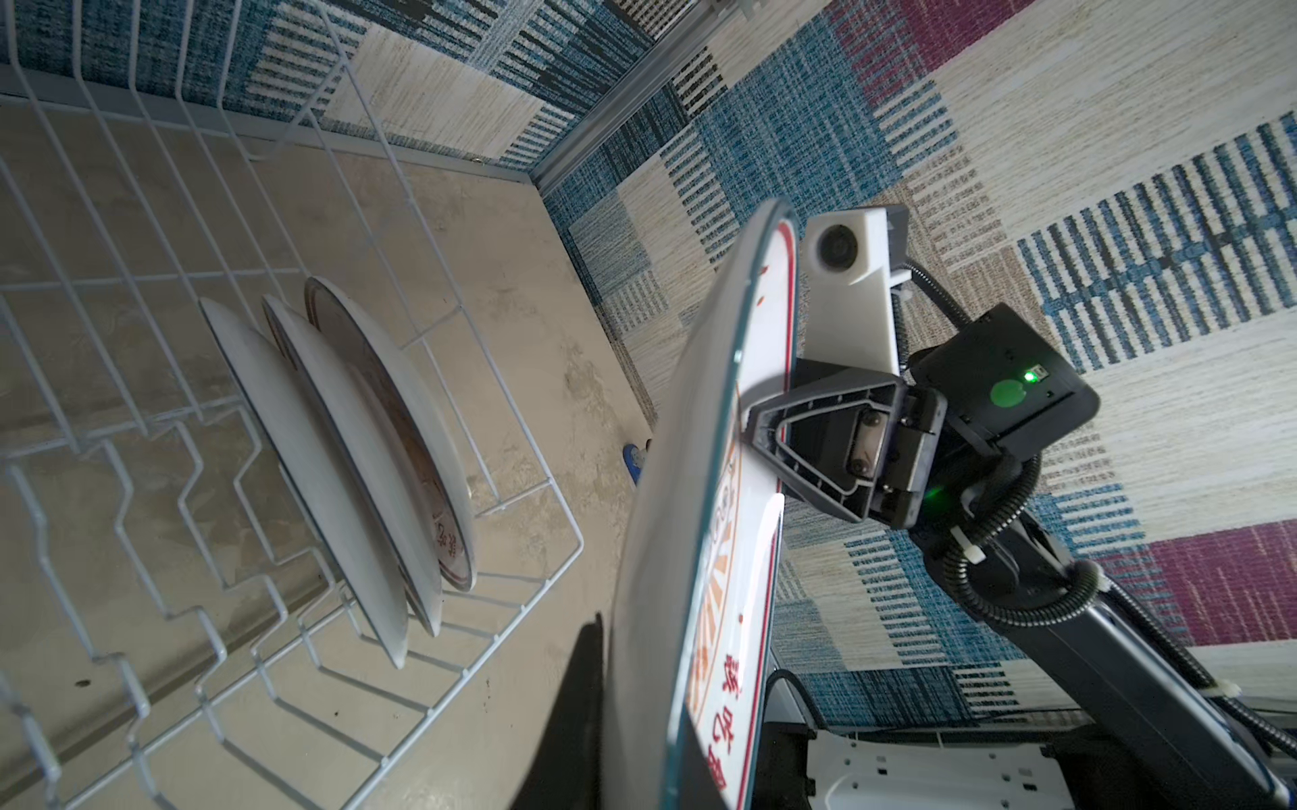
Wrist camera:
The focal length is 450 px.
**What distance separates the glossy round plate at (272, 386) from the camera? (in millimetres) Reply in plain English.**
From the lens, the glossy round plate at (272, 386) is about 173 millimetres away.

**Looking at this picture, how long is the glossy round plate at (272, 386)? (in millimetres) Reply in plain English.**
The longest visible dimension of the glossy round plate at (272, 386) is 150 millimetres.

